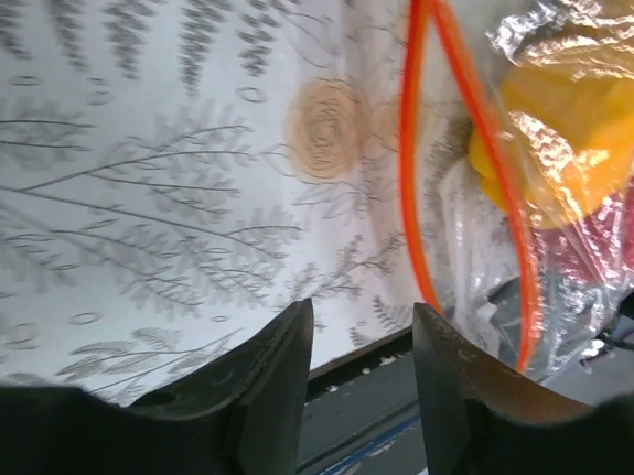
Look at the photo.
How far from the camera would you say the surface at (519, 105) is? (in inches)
It's 7.4 in away.
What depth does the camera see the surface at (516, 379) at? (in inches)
Close to 3.2 in.
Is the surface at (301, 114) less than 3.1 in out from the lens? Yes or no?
no
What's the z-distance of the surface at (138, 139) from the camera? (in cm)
The camera is 14.8 cm from the surface at (138, 139).
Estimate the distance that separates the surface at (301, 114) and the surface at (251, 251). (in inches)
It comes to 2.2 in.
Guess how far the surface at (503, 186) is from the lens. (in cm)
The camera is 19.3 cm from the surface at (503, 186).
